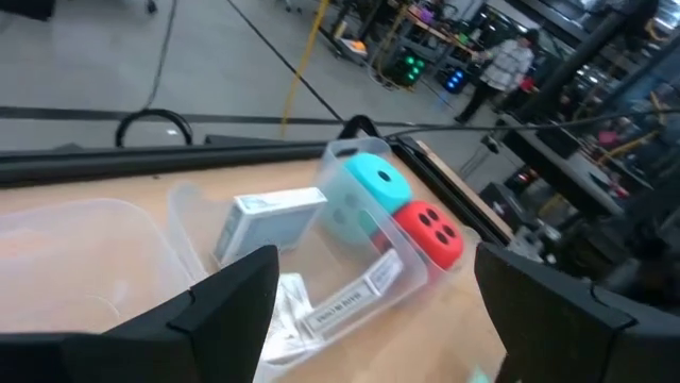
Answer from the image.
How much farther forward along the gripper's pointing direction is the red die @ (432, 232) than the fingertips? 23.0 cm.
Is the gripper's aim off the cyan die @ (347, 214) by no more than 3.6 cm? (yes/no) No.
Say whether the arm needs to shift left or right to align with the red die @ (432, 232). Right.
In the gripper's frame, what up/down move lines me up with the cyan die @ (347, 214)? 9.0 cm down.
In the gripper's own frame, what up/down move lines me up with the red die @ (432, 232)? 10.4 cm down.
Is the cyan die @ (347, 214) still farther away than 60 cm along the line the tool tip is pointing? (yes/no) No.
